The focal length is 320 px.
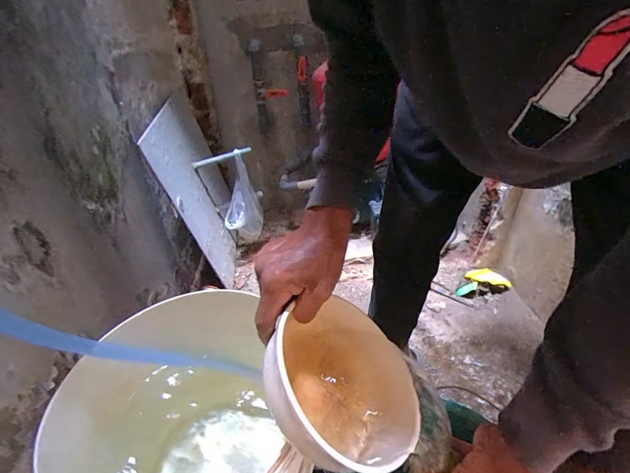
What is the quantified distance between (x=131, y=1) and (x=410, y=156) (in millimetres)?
847

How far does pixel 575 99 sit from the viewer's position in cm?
13.7

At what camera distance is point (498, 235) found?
1004mm

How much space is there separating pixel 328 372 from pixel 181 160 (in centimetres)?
77.4

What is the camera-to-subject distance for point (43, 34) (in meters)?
0.47

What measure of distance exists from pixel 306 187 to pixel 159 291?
623mm

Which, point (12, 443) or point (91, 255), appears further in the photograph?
point (91, 255)

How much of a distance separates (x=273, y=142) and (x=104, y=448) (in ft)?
3.62

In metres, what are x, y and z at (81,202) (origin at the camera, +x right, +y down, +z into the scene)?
(-0.400, -0.059, 0.556)

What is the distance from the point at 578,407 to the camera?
0.853 ft

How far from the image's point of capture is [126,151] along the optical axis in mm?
735

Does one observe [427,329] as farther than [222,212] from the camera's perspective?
No

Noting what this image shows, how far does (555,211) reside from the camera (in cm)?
80.8

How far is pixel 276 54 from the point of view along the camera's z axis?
1.09 meters

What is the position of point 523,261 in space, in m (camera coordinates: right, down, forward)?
(0.604, 0.072, 0.937)

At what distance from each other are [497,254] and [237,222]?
0.84 meters

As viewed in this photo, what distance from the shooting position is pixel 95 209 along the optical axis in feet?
1.93

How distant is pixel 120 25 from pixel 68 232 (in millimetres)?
525

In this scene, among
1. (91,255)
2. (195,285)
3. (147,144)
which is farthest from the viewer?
(195,285)

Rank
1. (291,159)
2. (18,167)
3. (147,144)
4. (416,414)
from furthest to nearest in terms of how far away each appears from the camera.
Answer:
(291,159) → (147,144) → (18,167) → (416,414)

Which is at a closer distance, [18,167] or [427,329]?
[18,167]

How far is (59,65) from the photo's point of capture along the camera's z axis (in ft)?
1.62

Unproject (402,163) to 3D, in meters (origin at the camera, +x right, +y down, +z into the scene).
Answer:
(0.118, -0.099, 0.438)
